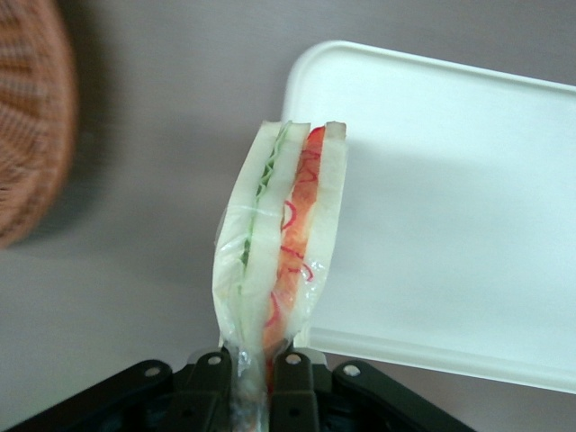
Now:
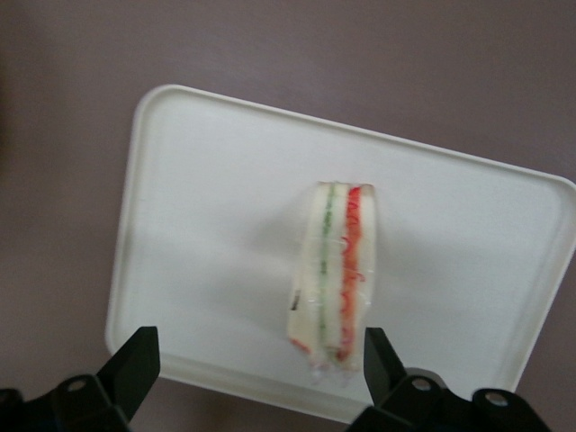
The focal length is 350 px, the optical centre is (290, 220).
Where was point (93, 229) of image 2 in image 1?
hidden
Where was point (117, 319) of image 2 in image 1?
hidden
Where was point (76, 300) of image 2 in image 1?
hidden
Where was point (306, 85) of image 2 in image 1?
[498, 32]
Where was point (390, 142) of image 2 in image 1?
out of view
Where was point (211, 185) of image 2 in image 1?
[375, 156]
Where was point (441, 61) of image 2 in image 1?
out of view
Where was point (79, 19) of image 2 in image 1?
out of view
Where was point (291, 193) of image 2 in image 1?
[463, 161]
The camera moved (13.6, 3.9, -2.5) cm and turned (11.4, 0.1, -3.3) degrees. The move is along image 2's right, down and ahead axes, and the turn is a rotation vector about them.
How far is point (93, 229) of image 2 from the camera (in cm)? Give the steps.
In image 1: hidden, so can't triangulate
Depth ≈ 32.0 cm
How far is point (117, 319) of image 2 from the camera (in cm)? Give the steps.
In image 1: hidden, so can't triangulate
Depth ≈ 33.2 cm
